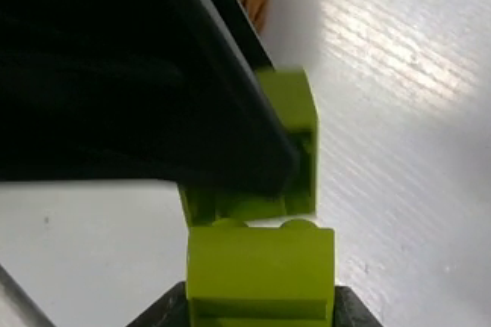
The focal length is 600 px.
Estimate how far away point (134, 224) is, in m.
0.34
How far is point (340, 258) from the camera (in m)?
0.29
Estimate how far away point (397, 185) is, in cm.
27.9
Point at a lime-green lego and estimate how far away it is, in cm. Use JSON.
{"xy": [261, 280], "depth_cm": 12.4}
